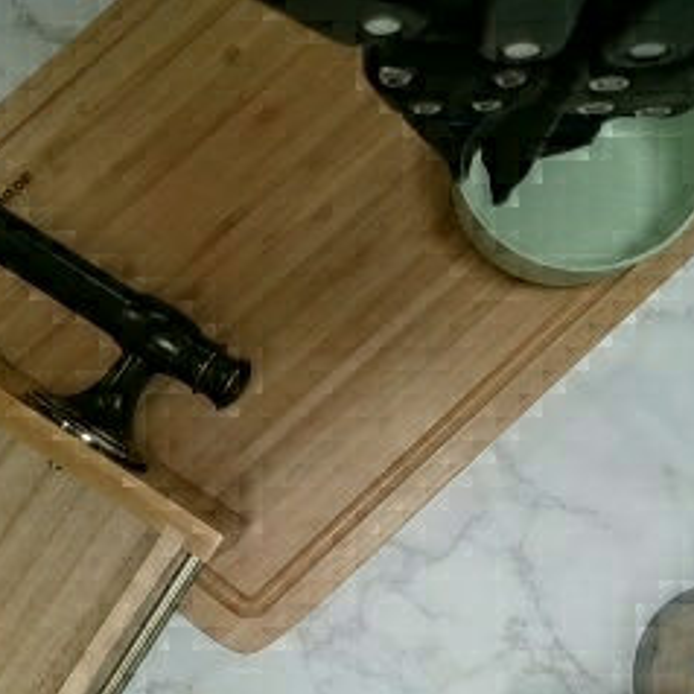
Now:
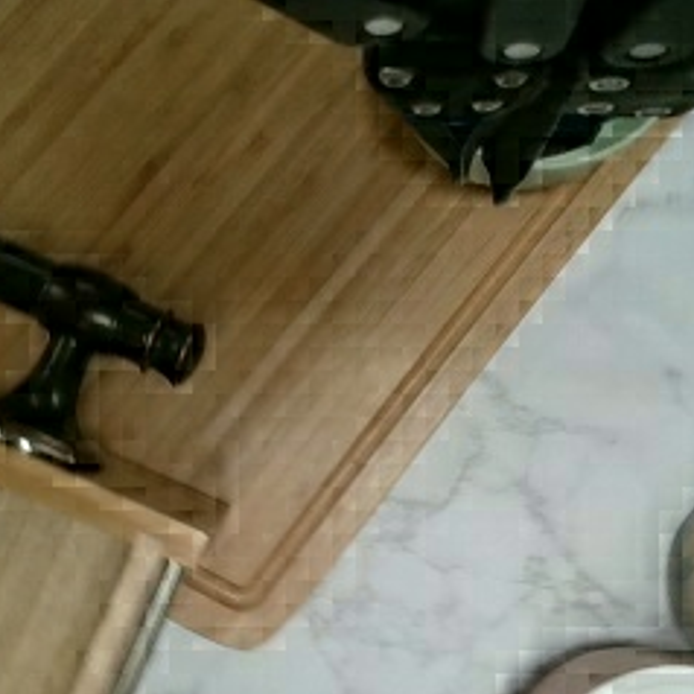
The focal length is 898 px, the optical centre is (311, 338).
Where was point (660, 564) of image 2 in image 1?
[631, 647]
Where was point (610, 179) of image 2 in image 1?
[637, 285]
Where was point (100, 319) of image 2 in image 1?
[165, 344]
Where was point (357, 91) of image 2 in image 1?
[417, 179]
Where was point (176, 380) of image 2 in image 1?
[221, 404]
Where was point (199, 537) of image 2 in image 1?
[218, 538]
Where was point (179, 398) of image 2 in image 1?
[222, 421]
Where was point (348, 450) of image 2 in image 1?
[361, 492]
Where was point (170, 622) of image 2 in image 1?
[179, 615]
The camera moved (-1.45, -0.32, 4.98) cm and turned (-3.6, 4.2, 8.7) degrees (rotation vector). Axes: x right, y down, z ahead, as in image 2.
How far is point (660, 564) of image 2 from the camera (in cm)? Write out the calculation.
Match in image 1: (631, 647)
Lens distortion: small
Corrected for the turn = (631, 647) rotated by (3.6, -4.2, -8.7) degrees = (591, 534)
Parallax in x = 591 - 660 = -69 px
Pixels from centre = 591 - 311 = 280 px
Depth = (focal length * move right - pixels from centre * move ahead) / parallax = (898 * (-1.45) - 280 * 4.98) / (-69) = (-1302.1 - 1394.4) / (-69) = -2696.5 / (-69) = 39.1 cm
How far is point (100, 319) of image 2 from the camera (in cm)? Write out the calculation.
Match in image 1: (165, 344)
Lens distortion: small
Corrected for the turn = (165, 344) rotated by (3.6, -4.2, -8.7) degrees = (95, 315)
Parallax in x = 95 - 100 = -5 px, too small to triangulate
Depth by eye ~ 31.6 cm
